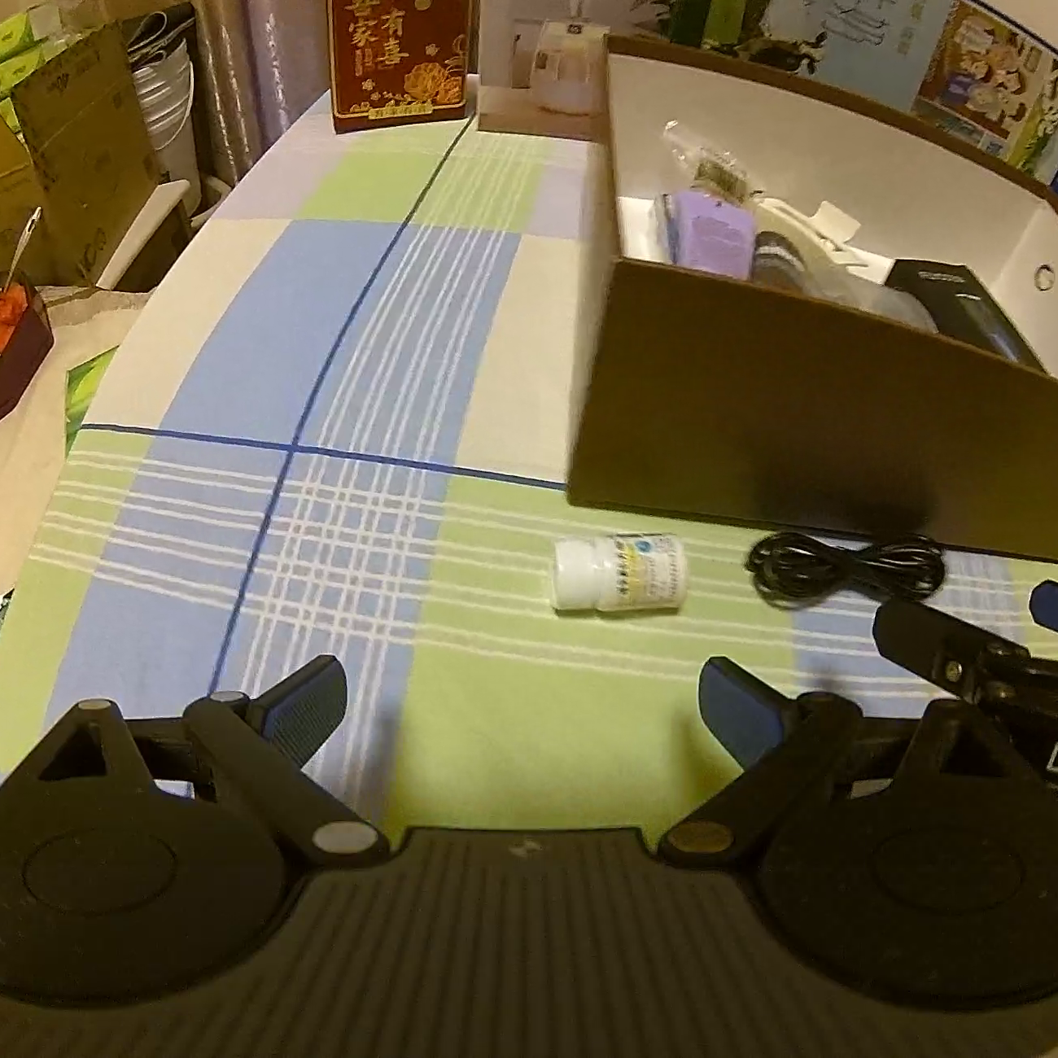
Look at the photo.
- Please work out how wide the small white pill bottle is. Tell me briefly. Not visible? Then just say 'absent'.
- 2.8 cm, roughly.
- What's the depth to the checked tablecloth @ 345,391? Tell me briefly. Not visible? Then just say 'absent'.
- Depth: 26.5 cm.
